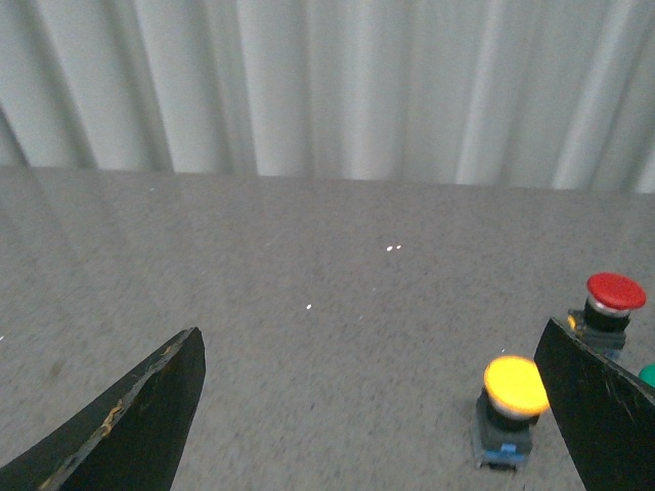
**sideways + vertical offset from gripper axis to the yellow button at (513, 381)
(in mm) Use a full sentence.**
To center the yellow button at (513, 381) on the tool axis, the gripper moves 101 millimeters right and 116 millimeters down.

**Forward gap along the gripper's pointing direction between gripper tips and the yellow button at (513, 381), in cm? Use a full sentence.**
The approach-axis offset between the TCP and the yellow button at (513, 381) is 9.1 centimeters.

